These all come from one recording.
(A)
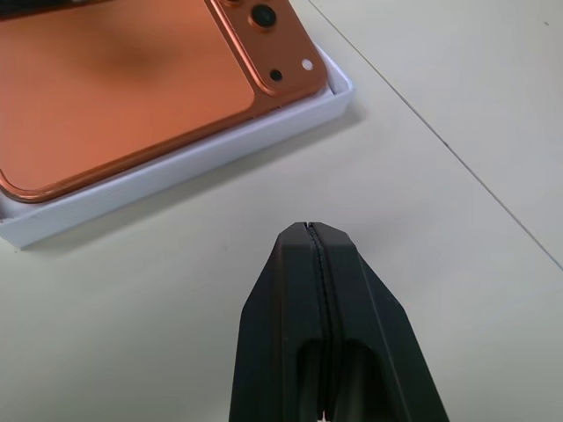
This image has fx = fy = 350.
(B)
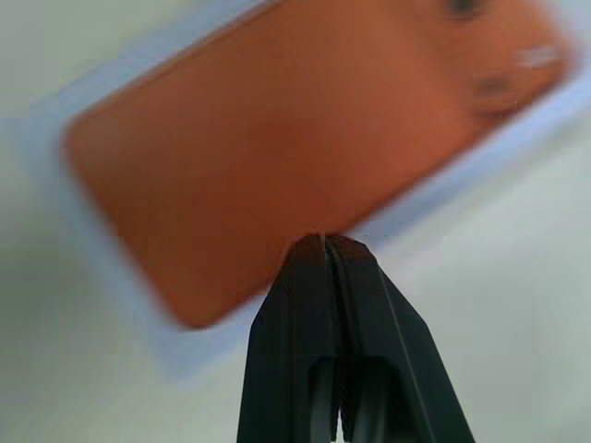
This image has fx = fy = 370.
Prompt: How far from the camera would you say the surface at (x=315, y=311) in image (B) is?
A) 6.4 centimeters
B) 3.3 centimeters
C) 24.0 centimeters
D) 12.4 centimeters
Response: A

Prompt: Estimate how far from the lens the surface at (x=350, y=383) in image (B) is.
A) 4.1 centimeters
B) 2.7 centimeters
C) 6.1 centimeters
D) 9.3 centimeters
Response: C

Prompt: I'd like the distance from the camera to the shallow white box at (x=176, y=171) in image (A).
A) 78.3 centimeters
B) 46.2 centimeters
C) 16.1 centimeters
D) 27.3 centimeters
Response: C

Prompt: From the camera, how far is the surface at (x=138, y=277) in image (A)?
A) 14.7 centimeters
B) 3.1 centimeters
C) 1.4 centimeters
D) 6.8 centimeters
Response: A

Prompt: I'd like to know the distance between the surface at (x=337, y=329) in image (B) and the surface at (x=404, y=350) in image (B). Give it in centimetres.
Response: 1.1 centimeters

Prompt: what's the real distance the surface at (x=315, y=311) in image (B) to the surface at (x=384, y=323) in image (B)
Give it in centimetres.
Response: 1.2 centimeters

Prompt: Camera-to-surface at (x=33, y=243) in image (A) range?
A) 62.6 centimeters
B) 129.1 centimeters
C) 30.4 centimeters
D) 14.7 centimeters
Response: D

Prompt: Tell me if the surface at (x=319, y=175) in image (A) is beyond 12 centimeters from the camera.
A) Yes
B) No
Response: A

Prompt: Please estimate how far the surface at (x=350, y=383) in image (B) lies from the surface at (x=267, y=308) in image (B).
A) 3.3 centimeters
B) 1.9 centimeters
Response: B

